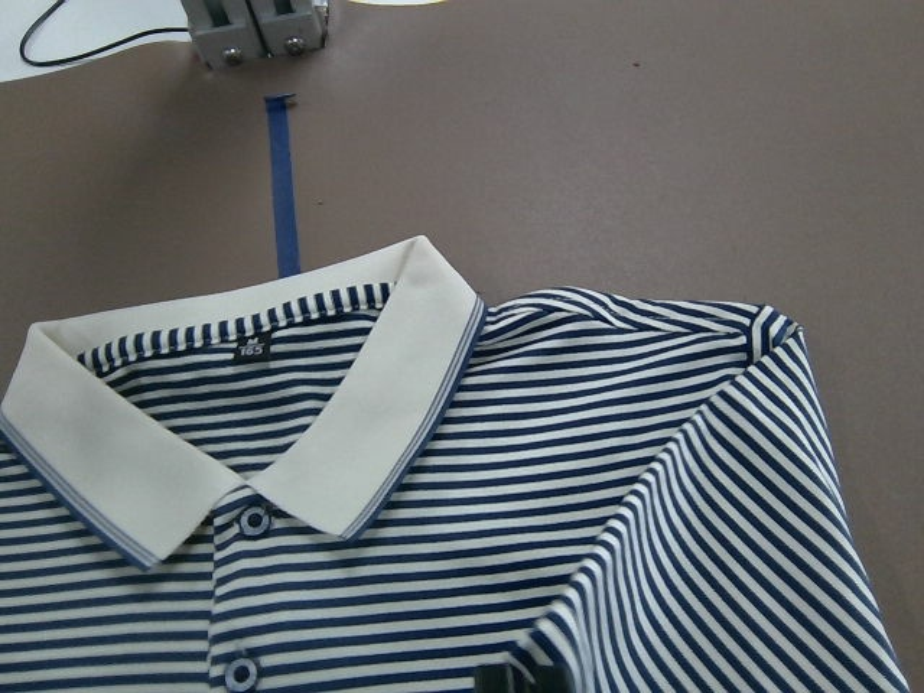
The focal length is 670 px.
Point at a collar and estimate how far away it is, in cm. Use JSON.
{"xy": [130, 477], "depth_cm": 24.7}
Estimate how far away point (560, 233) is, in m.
0.299
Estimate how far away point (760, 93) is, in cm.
33.2
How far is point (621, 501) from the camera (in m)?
0.238
